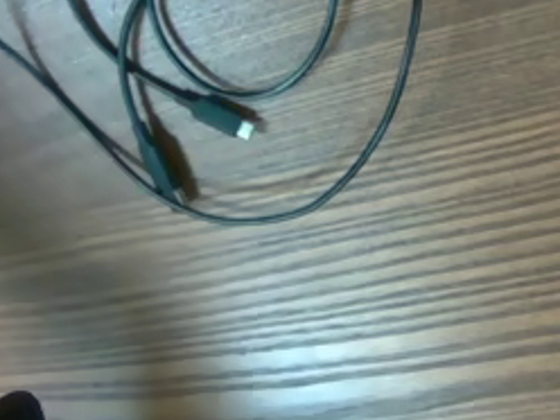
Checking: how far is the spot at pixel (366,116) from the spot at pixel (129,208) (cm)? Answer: 13.6 centimetres
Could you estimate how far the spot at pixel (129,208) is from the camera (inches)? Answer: 15.4 inches
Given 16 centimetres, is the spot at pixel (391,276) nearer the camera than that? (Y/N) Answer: N
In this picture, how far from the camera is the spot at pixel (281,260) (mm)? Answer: 374 millimetres
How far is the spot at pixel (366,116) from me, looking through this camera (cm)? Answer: 33.0 centimetres
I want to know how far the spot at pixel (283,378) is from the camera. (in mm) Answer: 401 millimetres
